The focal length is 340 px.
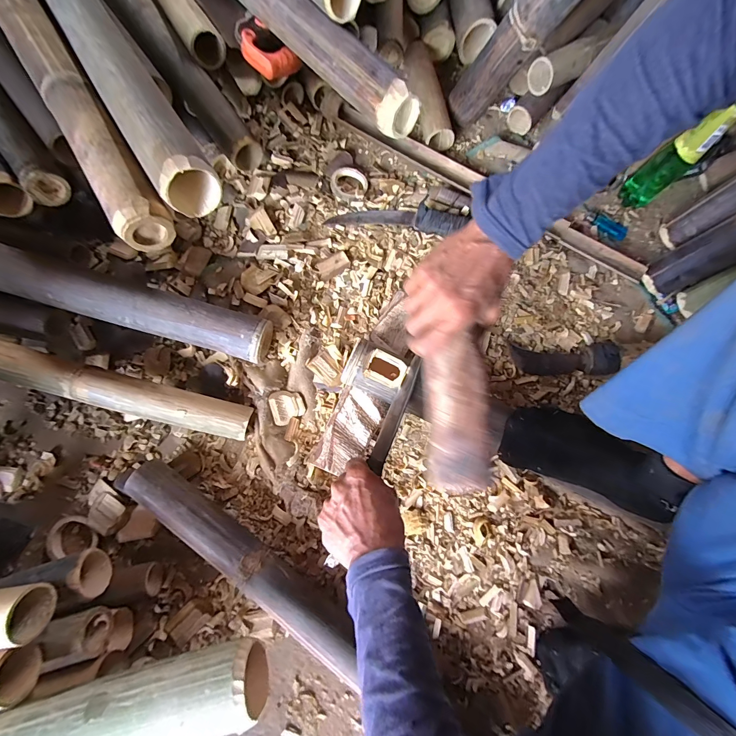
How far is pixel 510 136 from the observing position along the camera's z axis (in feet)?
2.287

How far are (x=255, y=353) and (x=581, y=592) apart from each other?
0.619 meters

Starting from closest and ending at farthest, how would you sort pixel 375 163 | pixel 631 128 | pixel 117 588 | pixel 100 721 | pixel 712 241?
pixel 631 128 → pixel 100 721 → pixel 117 588 → pixel 712 241 → pixel 375 163

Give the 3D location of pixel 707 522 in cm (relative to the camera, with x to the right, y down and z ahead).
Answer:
(29.4, 13.4, 29.2)

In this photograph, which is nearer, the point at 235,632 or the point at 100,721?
the point at 100,721

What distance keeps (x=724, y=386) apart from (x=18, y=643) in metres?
0.691

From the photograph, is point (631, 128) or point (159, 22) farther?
point (159, 22)

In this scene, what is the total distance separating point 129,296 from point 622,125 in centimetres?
60.5

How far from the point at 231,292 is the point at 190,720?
0.554 meters

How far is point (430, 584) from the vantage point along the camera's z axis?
19.81 inches

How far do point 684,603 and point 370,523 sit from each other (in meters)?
0.300

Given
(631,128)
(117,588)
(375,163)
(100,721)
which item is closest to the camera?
(631,128)

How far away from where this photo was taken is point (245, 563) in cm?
46.3

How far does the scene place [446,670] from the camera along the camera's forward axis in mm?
475

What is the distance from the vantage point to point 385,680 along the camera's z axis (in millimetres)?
267

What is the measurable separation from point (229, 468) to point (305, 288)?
0.335 meters

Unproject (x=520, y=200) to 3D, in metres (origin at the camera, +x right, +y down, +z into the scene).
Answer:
(0.139, -0.152, 0.307)

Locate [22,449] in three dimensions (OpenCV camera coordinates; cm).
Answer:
(-57.2, 13.4, 55.6)

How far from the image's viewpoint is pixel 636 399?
1.000 feet

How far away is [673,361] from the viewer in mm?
263

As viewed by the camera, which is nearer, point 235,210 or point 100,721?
point 100,721

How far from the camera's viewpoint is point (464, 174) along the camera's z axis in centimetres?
66.1

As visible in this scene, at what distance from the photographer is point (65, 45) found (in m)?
0.452
